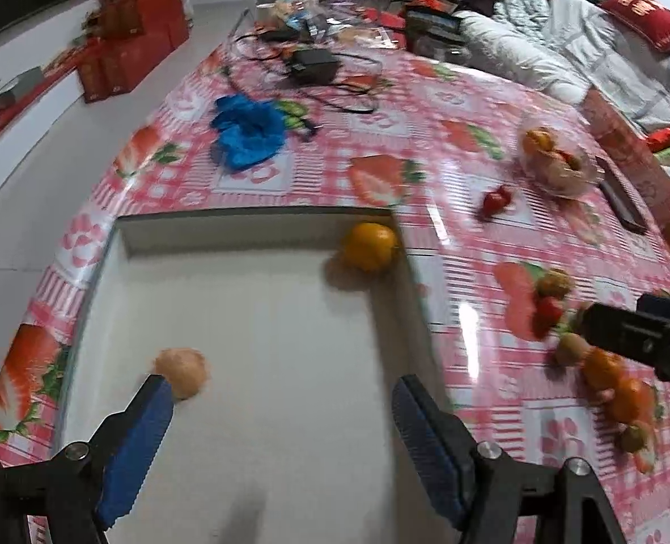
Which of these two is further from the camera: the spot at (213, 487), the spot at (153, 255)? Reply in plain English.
The spot at (153, 255) sits farther back.
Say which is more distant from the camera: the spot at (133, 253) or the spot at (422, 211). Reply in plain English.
The spot at (422, 211) is further away.
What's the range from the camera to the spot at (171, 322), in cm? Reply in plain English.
Estimated at 20.8 cm.
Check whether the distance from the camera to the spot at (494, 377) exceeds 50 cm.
No.
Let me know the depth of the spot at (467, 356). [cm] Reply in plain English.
About 22.1 cm.
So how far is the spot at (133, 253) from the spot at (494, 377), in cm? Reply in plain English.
About 28.0 cm, straight-line.
